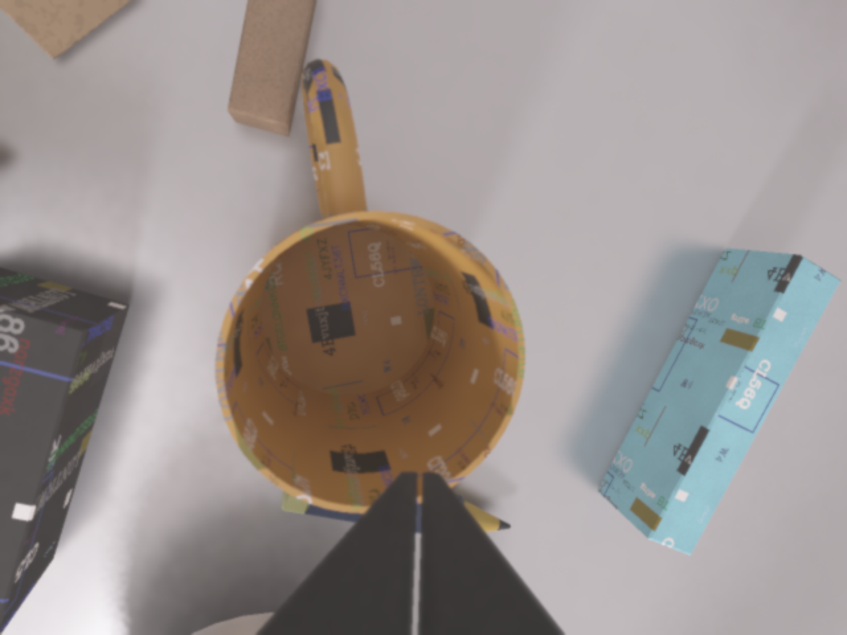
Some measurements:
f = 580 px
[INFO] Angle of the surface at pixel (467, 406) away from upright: 2 deg
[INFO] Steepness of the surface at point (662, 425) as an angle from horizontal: 90 deg
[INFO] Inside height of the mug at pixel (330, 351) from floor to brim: 8 centimeters
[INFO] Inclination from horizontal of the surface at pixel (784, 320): 0 deg
